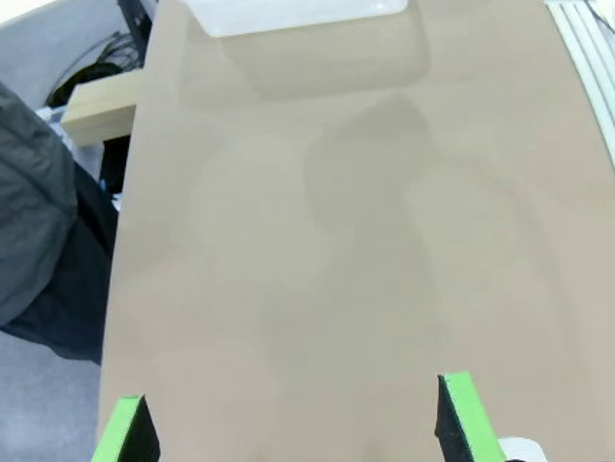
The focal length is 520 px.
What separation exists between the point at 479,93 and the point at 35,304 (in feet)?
2.28

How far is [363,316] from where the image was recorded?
516 mm

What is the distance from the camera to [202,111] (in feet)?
2.18

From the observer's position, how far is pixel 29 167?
648 millimetres

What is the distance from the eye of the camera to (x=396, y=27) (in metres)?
0.68

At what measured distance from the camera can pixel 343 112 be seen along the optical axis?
0.63m

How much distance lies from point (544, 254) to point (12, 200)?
25.59 inches

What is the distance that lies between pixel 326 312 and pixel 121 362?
0.757 ft

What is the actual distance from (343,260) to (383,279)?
0.154 feet

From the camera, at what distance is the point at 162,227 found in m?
0.60

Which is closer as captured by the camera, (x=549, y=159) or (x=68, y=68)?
(x=549, y=159)

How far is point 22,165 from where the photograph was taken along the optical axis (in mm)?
635

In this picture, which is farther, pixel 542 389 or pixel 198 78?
pixel 198 78

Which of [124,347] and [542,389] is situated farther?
[124,347]

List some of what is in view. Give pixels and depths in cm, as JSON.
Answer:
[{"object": "bench", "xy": [372, 230], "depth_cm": 55.4}]

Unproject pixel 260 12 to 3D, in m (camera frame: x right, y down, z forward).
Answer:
(-0.062, -0.297, 0.665)

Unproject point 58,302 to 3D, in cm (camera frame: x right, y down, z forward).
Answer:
(-38.8, 10.8, 74.2)

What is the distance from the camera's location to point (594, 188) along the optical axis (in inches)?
21.04
